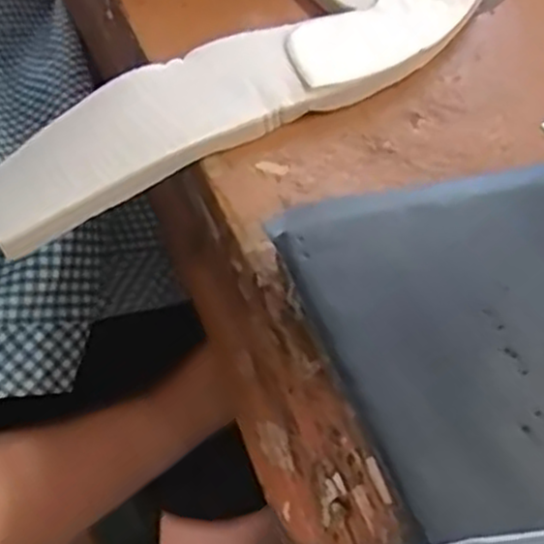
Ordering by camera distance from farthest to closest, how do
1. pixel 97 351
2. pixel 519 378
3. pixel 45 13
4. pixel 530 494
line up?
pixel 45 13 → pixel 97 351 → pixel 519 378 → pixel 530 494

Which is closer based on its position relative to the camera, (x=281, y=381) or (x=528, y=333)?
(x=528, y=333)

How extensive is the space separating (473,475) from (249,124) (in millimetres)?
186

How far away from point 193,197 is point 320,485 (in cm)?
15.1

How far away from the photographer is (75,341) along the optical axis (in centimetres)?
39.8

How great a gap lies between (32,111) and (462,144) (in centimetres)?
25.9

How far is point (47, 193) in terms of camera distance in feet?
1.10

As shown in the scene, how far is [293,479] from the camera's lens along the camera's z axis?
339 millimetres

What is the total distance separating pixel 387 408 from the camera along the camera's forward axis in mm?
271

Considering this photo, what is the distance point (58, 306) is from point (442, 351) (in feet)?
0.66

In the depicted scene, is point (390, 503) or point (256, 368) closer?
point (390, 503)

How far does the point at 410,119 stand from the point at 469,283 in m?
0.12

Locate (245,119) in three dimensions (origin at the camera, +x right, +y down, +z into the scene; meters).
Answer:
(-0.013, -0.072, 0.360)

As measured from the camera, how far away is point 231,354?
38.3 cm

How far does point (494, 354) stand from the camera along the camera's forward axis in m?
0.29

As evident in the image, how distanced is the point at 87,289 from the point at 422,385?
0.656 ft

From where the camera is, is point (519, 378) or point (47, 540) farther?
point (47, 540)

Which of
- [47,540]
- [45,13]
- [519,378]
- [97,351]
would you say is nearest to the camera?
[519,378]

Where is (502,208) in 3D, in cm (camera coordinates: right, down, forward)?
(9.9, -2.7, 33.6)

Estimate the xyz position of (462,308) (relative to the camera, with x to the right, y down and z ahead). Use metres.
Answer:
(0.072, 0.013, 0.300)

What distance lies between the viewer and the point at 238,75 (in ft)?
1.23

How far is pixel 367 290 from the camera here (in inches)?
11.77

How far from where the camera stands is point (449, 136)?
0.39 meters
